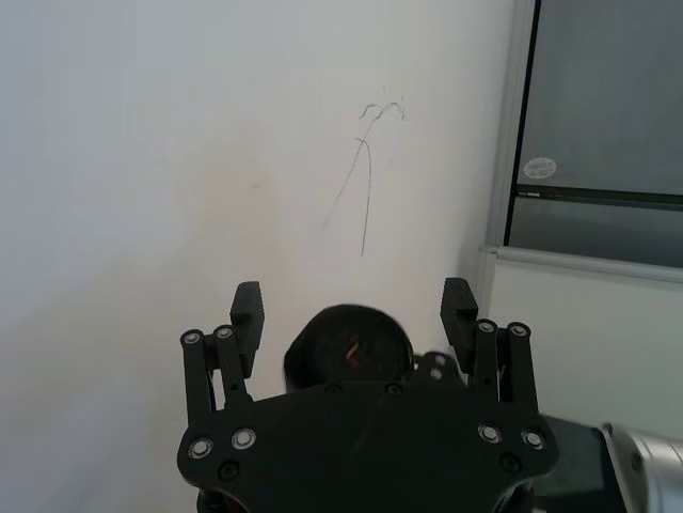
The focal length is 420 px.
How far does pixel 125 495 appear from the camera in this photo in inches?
8.67

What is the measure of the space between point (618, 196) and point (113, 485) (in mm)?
1088

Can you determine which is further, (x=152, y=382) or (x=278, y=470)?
(x=152, y=382)

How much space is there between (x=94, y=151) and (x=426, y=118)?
44.1 cm

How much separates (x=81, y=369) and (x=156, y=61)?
153mm

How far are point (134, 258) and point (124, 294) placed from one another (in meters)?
0.019

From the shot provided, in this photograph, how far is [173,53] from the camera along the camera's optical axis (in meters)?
0.213

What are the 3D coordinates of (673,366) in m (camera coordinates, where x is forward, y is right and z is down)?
(0.827, 0.663, 0.215)

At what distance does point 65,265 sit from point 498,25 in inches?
34.47

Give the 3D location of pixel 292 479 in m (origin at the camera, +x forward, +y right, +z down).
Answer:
(0.111, -0.013, 0.059)

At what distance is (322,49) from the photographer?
1.065 feet

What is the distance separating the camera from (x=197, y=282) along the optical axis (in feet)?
0.830

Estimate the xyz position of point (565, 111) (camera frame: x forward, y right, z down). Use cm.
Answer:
(97.2, 52.4, -34.1)

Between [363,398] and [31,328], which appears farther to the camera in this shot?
[31,328]

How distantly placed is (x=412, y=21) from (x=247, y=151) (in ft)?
0.986

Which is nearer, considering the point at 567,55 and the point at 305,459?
the point at 305,459

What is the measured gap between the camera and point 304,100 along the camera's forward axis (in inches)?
12.40

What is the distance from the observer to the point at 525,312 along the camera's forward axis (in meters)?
0.940

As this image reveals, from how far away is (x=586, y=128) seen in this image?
95.9cm

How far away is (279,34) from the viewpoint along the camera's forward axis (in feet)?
0.914

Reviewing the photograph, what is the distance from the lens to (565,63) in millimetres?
957

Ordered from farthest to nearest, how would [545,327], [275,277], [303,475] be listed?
[545,327], [275,277], [303,475]

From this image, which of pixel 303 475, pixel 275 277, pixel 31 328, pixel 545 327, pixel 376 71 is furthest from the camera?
pixel 545 327
